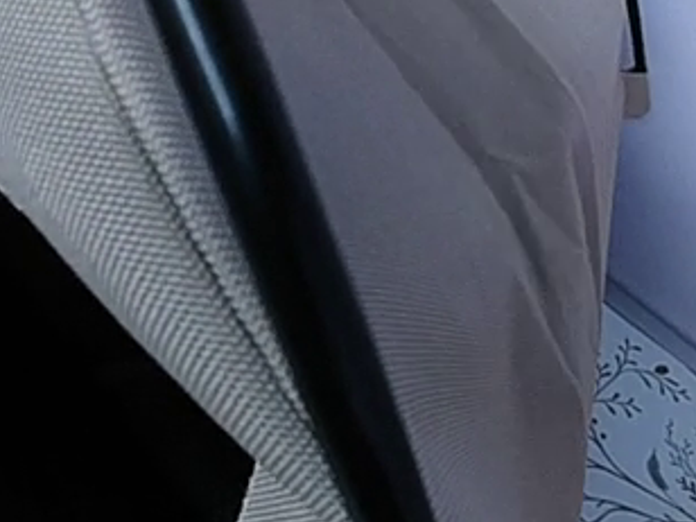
**Between the point at x=369, y=496 and the point at x=631, y=220, which is nearer the lens?**
the point at x=369, y=496

**I need to know: is the point at x=654, y=267 over 30 cm from the camera?**
yes

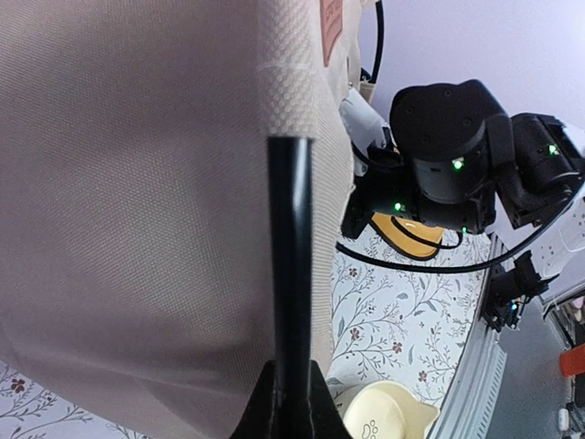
**Between the point at x=416, y=283 and the point at x=475, y=238, which is nearer the lens?**
the point at x=416, y=283

**I need to know: is the point at x=107, y=161 over 4 cm from the camera?**
yes

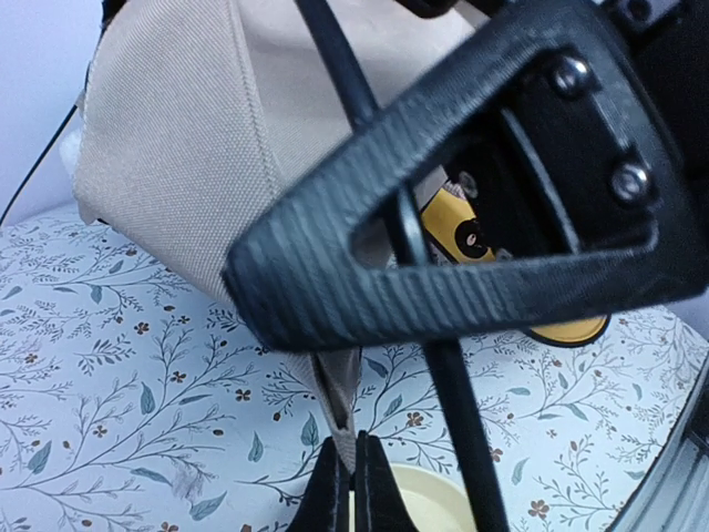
**Between the point at x=552, y=449 and the point at x=47, y=239, which is nearer the lens?**
the point at x=552, y=449

**I need to know: is the point at x=612, y=416 over 20 cm from the camera?**
yes

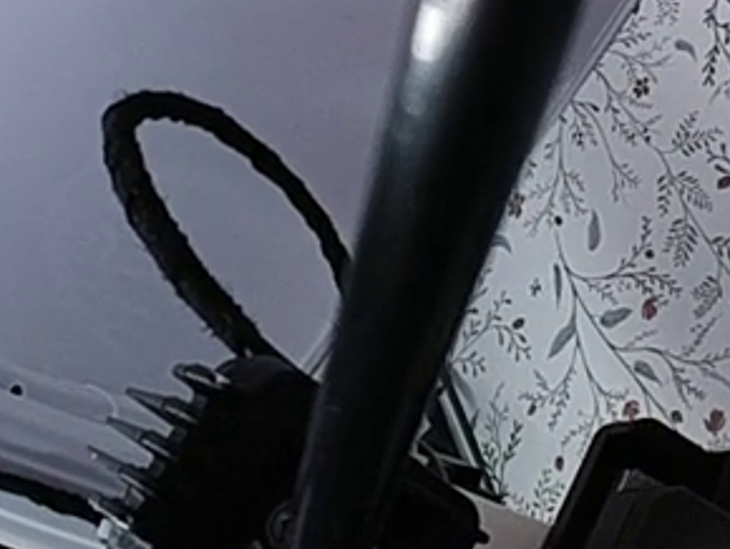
**Between the point at x=250, y=391 and the point at x=625, y=6, which is nearer the lens?**
the point at x=250, y=391

**I need to know: is the point at x=245, y=240 over 100 cm from the camera?**
no

